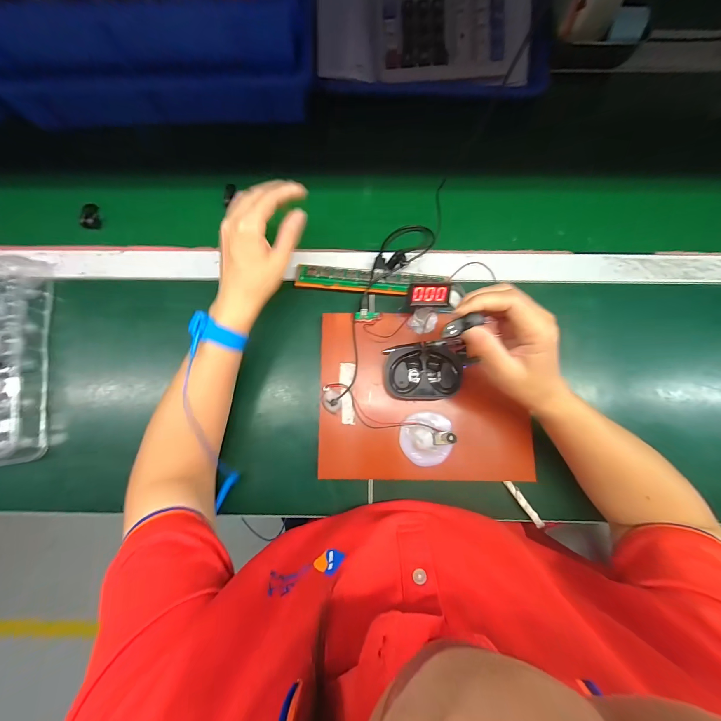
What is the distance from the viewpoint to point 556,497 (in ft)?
1.212

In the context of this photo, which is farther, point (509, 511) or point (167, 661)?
point (509, 511)

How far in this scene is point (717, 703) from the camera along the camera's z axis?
16.7cm

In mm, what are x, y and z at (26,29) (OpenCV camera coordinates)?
(-360, -357, 332)

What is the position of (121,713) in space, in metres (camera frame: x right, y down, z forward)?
(-0.126, 0.186, 0.163)

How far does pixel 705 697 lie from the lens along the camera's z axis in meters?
0.170

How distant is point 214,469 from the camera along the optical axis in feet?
1.170

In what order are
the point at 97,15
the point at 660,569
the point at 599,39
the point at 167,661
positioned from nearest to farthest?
1. the point at 167,661
2. the point at 660,569
3. the point at 97,15
4. the point at 599,39

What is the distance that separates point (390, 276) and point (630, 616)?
0.373 meters

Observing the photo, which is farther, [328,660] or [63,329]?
[63,329]

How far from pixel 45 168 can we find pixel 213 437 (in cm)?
67.7

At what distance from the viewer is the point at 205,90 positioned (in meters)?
0.406

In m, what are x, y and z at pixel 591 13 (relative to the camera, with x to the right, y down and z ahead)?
(0.294, -0.440, 0.391)

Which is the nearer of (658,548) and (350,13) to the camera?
(658,548)

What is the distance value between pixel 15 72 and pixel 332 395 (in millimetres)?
549

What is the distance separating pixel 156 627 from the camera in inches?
7.94

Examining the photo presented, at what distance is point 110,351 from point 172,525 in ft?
0.883

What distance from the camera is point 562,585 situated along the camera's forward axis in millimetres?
267

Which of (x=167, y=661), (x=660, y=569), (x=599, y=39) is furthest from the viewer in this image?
(x=599, y=39)

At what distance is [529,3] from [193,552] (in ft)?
2.505

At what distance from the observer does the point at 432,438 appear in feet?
1.160

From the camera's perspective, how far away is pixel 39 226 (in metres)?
0.629

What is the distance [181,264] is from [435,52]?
0.451 m
